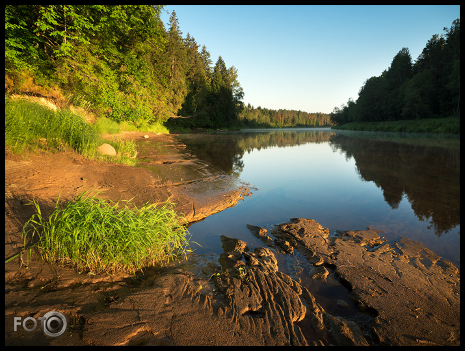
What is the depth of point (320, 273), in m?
3.332
